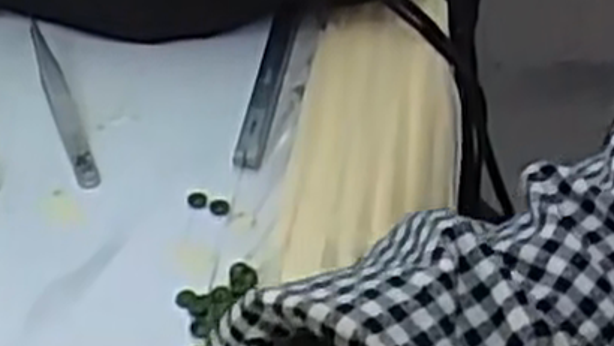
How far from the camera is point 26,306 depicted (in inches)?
17.46

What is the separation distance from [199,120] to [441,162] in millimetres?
110

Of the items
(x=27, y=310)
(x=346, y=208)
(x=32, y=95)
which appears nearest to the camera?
(x=27, y=310)

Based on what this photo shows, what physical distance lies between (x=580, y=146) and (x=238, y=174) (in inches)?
61.93

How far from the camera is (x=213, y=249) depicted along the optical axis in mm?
464

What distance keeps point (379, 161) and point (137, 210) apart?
0.11m

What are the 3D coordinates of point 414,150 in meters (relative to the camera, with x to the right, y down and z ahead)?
(0.048, -0.010, 0.528)

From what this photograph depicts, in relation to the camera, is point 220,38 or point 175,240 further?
point 220,38

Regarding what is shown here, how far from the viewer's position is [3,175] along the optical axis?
496 millimetres

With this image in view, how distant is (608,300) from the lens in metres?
0.36

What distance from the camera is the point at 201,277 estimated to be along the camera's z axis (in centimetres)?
45.3

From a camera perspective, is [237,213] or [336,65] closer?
[237,213]

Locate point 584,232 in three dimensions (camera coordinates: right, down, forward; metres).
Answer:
(0.090, 0.019, 0.389)

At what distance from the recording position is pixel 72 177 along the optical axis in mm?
497

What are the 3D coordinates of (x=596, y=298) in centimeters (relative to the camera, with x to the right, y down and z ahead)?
(8.6, 3.7, 35.9)

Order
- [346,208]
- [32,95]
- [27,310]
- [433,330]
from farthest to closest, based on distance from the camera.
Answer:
[32,95]
[346,208]
[27,310]
[433,330]

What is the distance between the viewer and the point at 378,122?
53.5 centimetres

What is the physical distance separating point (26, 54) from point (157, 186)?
0.426 feet

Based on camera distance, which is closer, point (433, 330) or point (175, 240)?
point (433, 330)

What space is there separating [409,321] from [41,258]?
0.20 metres

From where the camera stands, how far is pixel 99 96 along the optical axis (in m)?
0.54

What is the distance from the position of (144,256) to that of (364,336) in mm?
172

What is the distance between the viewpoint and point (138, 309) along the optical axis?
443mm
